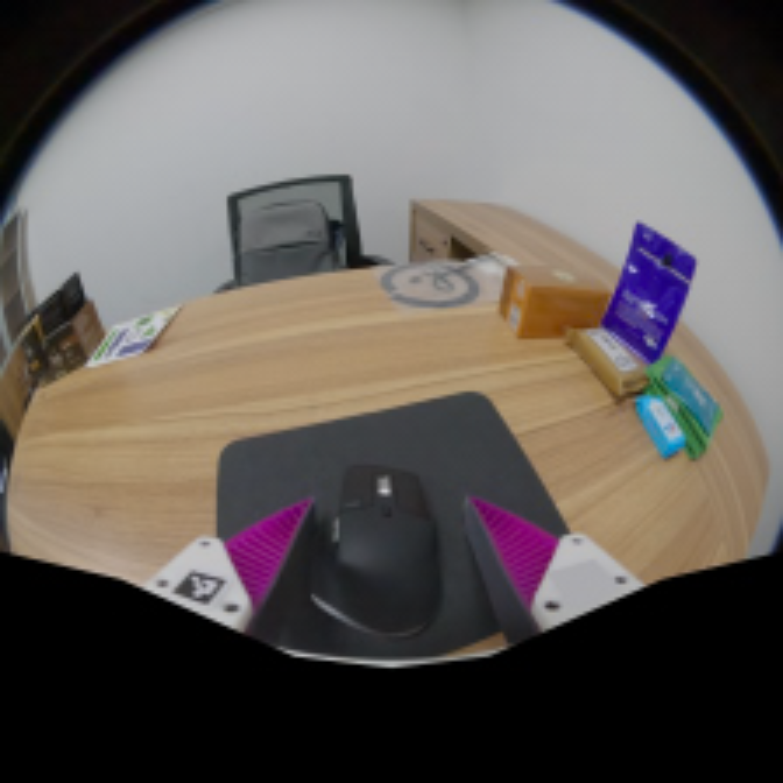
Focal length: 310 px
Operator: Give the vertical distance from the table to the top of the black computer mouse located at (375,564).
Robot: 41 mm.
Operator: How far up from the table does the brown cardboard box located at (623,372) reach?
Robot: 34 mm.
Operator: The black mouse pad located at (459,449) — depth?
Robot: 246 mm.
